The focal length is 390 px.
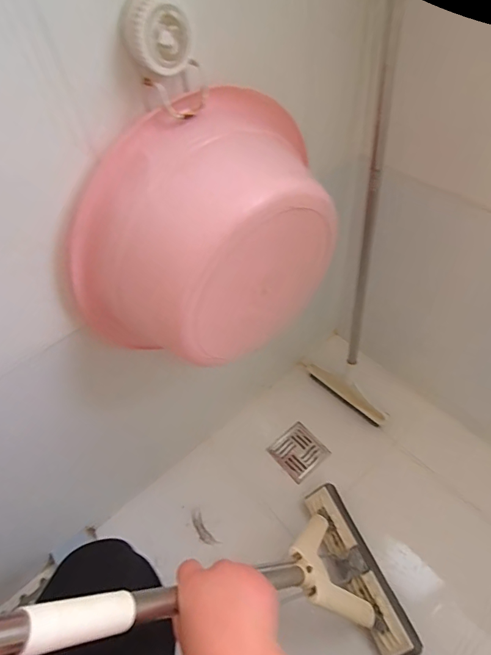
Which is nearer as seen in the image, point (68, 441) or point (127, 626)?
point (127, 626)

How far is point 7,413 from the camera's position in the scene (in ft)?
1.72

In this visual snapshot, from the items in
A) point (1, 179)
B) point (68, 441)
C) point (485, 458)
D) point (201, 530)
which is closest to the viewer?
point (1, 179)

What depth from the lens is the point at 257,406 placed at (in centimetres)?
95.8

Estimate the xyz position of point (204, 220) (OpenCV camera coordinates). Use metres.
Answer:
(-0.039, -0.102, 0.379)

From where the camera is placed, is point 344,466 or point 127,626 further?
point 344,466

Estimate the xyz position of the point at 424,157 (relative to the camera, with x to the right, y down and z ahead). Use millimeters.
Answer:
(380, -361, 843)

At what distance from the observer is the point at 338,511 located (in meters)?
0.74

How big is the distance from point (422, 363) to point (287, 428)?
0.34m

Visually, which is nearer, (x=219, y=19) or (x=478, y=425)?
(x=219, y=19)

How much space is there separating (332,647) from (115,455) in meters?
0.50

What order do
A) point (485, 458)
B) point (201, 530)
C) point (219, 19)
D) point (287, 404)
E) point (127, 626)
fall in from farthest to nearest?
point (287, 404), point (201, 530), point (485, 458), point (219, 19), point (127, 626)

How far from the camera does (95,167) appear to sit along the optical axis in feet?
1.23

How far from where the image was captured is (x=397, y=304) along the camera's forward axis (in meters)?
0.90

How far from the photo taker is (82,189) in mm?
380

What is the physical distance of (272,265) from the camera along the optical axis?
0.45m

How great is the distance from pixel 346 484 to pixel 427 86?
826 millimetres

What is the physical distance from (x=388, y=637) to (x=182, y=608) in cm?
49.8

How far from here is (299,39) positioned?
49.9 cm

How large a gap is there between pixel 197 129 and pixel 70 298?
231mm

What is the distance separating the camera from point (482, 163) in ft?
2.60

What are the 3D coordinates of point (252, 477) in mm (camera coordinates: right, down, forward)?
(15, 331, 863)

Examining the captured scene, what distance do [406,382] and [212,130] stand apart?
698 millimetres
